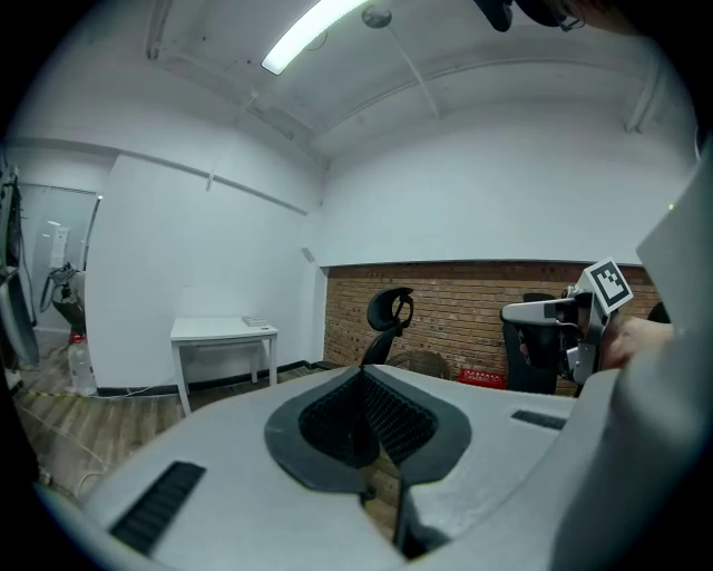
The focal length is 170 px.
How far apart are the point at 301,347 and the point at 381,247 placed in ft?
5.652

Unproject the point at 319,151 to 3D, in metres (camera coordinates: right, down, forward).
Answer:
(-0.596, -2.021, 2.143)

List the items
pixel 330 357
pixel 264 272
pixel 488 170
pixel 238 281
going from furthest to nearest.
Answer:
pixel 330 357 → pixel 264 272 → pixel 238 281 → pixel 488 170

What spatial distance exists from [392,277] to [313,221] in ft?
4.601

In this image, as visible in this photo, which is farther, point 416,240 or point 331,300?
point 331,300

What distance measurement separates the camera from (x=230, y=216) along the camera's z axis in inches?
56.61

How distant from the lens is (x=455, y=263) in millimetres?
1373

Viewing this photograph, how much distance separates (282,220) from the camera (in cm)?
192.7

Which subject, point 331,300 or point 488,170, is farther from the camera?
point 331,300

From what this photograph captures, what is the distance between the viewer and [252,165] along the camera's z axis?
1503 millimetres

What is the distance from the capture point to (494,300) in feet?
3.787

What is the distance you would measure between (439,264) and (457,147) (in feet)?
3.905

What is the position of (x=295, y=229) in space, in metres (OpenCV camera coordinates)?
(-0.825, -0.725, 2.091)

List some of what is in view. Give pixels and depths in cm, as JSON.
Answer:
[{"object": "desk", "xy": [222, 331], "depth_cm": 103.5}]

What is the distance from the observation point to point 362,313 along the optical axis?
1934 millimetres

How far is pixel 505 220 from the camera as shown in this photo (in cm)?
102.6

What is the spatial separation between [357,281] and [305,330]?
1.006 metres

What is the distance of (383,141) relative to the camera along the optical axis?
176.7 centimetres
